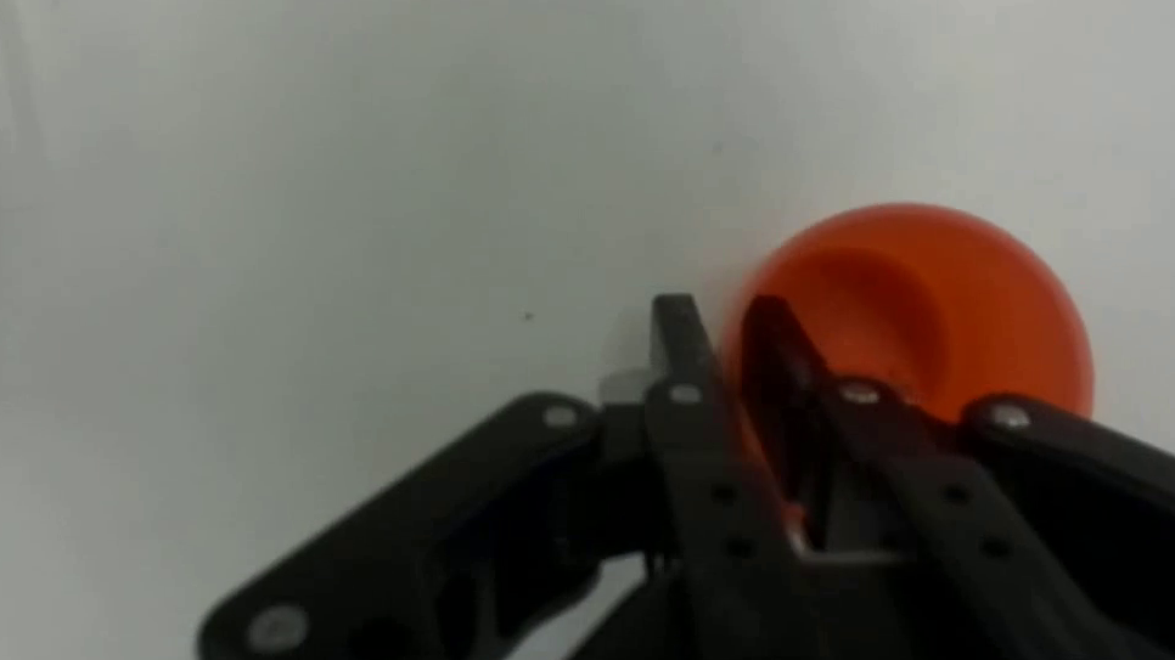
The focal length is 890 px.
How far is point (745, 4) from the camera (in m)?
0.18
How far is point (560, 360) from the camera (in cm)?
18.5
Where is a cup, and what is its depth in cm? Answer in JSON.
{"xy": [985, 311], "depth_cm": 17.7}
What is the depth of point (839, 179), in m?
0.18
